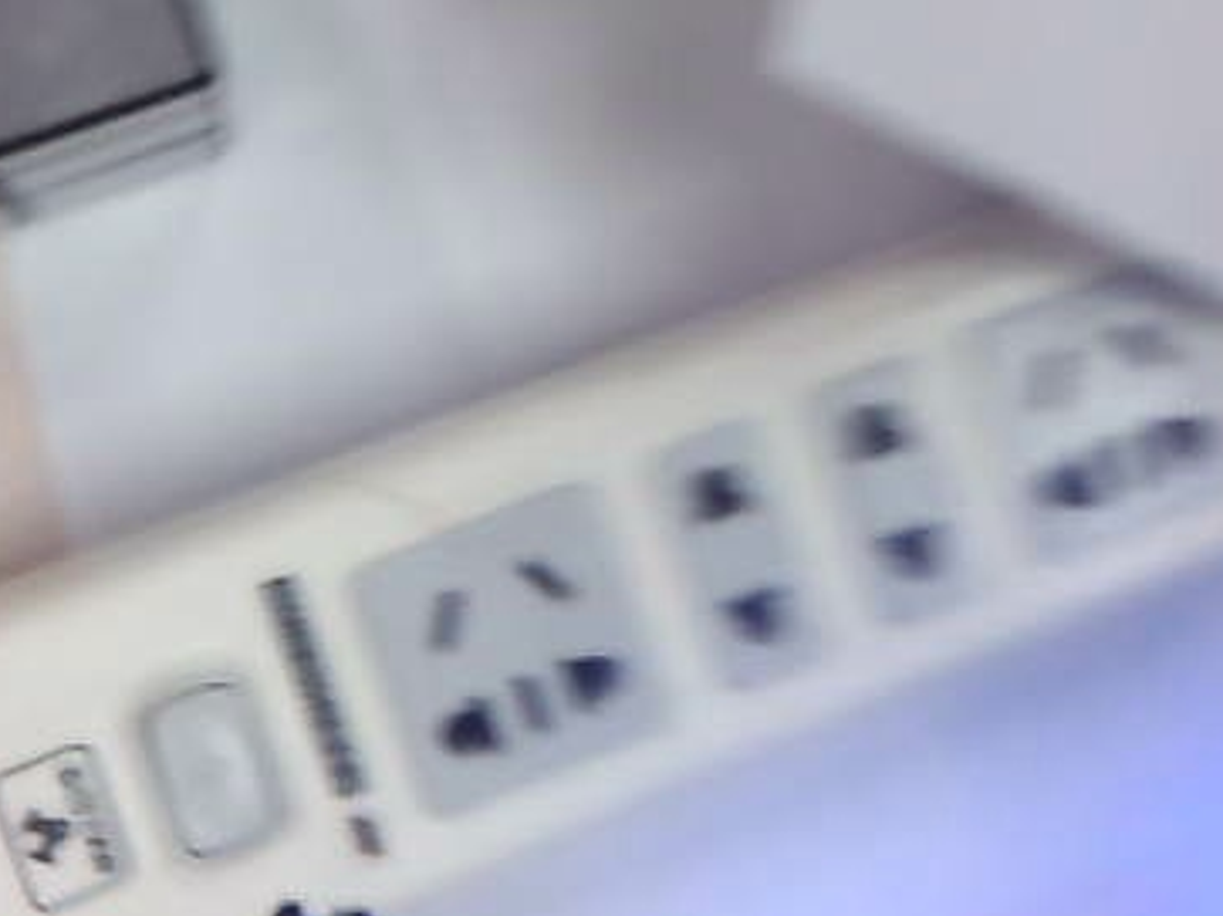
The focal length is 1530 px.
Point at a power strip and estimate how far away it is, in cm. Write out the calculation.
Position in the image: (461, 640)
Opposite edges: (547, 384), (706, 765)
Size in pixels = √((706 - 547)² + (765 - 384)²) = 413 px
True size ≈ 5.4 cm
Distance from the camera = focal length × true size / size in pixels = 1530 × 5.4 / 413 = 20.0 cm
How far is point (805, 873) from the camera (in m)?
0.240
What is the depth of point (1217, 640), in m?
0.250
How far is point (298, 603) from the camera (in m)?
0.193
